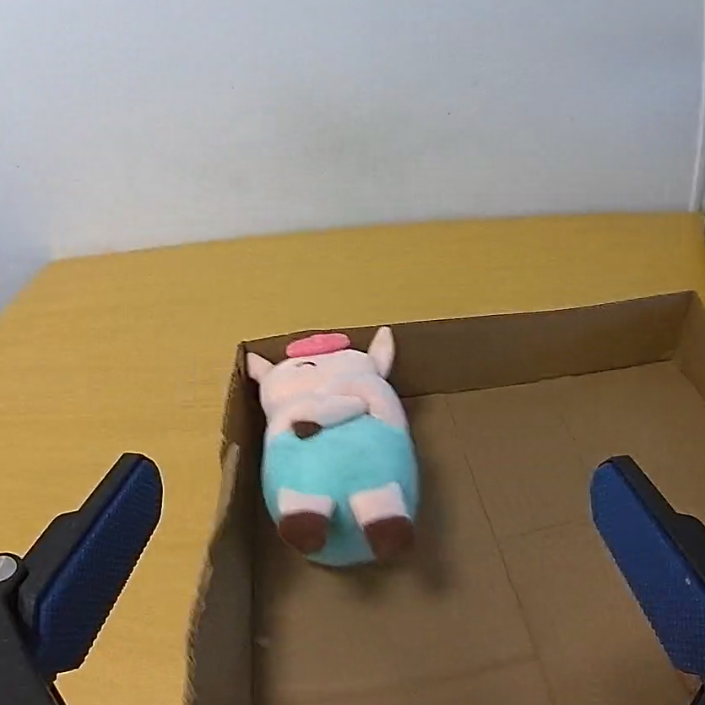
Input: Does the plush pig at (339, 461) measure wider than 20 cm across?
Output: no
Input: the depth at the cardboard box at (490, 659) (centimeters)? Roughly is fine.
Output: Estimated at 25 cm.
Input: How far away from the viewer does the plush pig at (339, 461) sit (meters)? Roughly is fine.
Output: 0.28 m, roughly.
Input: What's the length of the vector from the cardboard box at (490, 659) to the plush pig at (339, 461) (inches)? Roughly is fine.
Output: They're about 6 in apart.
